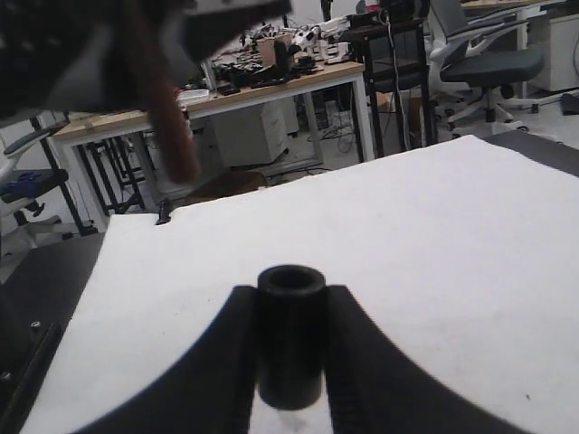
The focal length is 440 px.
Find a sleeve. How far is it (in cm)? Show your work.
Pixel: (292, 344)
Endpoints: (291, 264), (291, 410)
Size in pixels = 410 - 264 = 146 px
Real size ~ 3.6 cm
Distance from the camera = focal length * real size / size in pixels = 440 * 3.6 / 146 = 10.8 cm
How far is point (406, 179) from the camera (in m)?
0.641
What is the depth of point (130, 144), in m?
3.258
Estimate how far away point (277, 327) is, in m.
0.106
